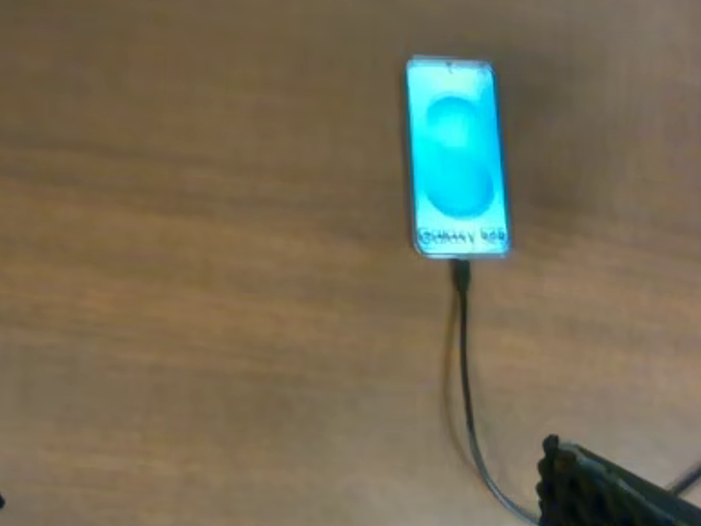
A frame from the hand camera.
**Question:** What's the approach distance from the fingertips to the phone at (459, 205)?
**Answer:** Around 32.8 cm.

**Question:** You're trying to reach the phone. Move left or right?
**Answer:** Right.

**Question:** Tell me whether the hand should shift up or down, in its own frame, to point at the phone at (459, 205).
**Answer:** Down.

